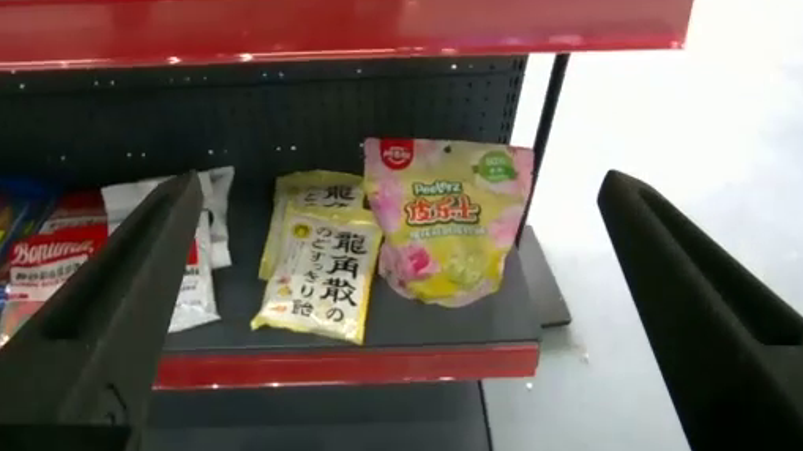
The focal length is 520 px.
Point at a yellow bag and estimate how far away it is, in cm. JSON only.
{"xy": [316, 301], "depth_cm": 60.3}
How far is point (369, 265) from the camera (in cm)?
64.3
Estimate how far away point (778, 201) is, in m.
1.431
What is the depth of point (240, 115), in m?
0.711
